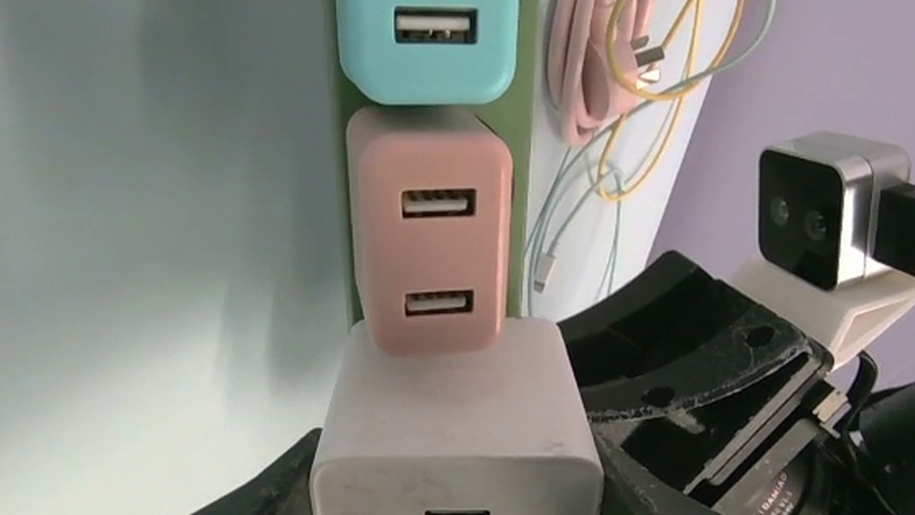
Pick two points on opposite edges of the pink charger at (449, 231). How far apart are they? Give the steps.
Actual size ~ 2.8 cm
Opposite edges: (353, 231), (508, 231)
Apparent size = 508 - 353 = 155 px
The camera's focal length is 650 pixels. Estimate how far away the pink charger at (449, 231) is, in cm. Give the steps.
Distance from the camera = focal length * actual size / apparent size = 650 * 2.8 / 155 = 11.7 cm
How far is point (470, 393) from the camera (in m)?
0.122
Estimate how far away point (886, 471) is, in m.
0.220
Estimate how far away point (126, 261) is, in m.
0.151
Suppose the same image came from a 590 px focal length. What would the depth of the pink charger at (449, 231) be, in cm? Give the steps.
Distance from the camera = focal length * actual size / apparent size = 590 * 2.8 / 155 = 10.7 cm
